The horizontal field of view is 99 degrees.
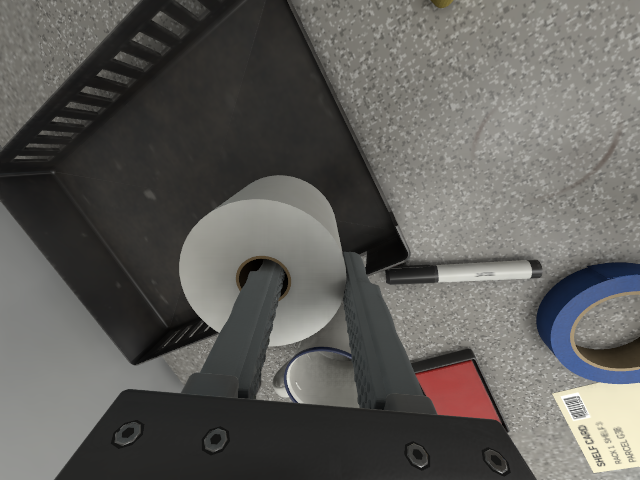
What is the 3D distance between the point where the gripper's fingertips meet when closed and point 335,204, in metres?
0.115

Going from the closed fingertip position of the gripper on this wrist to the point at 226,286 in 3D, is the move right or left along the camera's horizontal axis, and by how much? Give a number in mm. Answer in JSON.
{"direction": "left", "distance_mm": 44}

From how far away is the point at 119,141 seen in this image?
297 millimetres

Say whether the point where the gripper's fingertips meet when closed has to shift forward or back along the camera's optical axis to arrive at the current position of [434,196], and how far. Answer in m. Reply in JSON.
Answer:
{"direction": "forward", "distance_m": 0.086}

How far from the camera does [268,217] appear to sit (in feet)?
0.413

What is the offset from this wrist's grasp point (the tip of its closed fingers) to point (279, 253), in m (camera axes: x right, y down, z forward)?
(-0.016, -0.006, -0.035)

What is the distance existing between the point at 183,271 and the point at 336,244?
0.077 m

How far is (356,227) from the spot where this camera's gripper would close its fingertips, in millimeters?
117

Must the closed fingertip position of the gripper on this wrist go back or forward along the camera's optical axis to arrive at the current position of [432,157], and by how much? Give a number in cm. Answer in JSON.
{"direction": "forward", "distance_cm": 7.5}

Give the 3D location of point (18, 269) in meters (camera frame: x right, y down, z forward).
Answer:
(-0.341, 0.033, 0.308)

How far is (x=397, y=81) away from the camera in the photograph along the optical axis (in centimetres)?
23.0

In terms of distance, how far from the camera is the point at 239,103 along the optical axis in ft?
0.846

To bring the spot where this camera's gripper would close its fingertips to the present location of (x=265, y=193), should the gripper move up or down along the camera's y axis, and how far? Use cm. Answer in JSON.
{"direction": "up", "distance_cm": 3.6}

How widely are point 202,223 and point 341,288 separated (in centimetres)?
7.5

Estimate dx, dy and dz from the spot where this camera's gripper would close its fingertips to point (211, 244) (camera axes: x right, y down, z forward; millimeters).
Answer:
(-48, -10, -37)

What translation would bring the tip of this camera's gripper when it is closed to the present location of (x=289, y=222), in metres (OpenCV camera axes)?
(-0.011, -0.021, -0.041)

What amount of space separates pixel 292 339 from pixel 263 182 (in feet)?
0.311

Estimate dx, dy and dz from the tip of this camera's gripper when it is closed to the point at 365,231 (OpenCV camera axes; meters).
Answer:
(0.049, -0.021, 0.106)

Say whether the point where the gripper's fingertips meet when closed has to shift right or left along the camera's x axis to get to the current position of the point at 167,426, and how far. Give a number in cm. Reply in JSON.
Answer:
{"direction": "left", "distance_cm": 2.4}

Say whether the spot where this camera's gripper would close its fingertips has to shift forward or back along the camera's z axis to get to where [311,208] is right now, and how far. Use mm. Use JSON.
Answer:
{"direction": "back", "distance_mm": 30}
